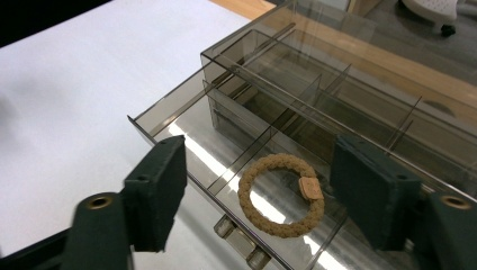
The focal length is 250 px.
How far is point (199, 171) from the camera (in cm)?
25.4
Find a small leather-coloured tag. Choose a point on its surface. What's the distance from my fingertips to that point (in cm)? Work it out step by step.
Where the fingertips would meet: pixel (257, 149), depth: about 11.2 cm
Small leather-coloured tag: pixel (311, 189), depth: about 15.2 cm
Forward = object depth - fingertip depth = 15.2 - 11.2 = 4.0 cm
Right of the fingertips: about 3.6 cm
Down from the fingertips: about 2.7 cm
Total distance = sqrt(forward^2 + right^2 + down^2) = sqrt(4.0^2 + 3.6^2 + 2.7^2) = 6.0 cm
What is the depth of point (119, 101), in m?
0.317
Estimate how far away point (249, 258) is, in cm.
13.0
